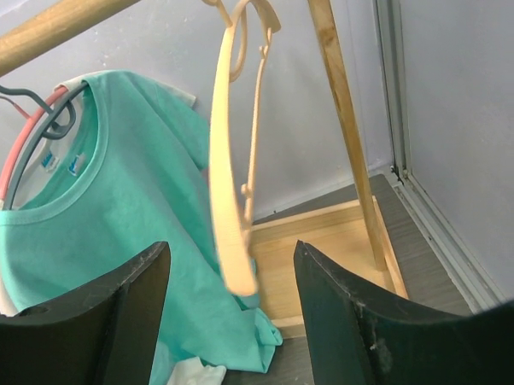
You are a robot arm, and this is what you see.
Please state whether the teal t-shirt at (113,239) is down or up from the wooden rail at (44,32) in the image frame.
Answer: Down.
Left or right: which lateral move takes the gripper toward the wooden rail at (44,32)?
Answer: Left.
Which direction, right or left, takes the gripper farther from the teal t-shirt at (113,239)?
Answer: Right.
